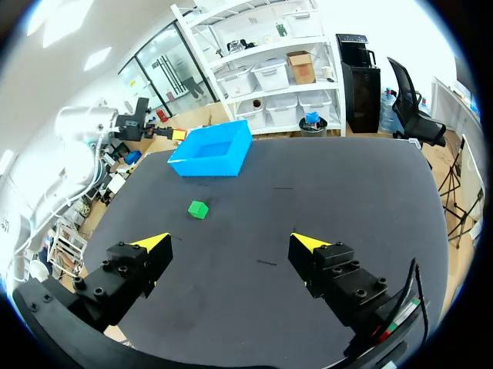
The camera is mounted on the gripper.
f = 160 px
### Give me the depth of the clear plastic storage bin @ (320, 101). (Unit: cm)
About 126 cm

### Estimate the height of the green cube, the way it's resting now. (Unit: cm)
About 3 cm

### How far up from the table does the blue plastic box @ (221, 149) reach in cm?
About 7 cm

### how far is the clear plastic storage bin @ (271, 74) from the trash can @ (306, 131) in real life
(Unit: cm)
About 54 cm

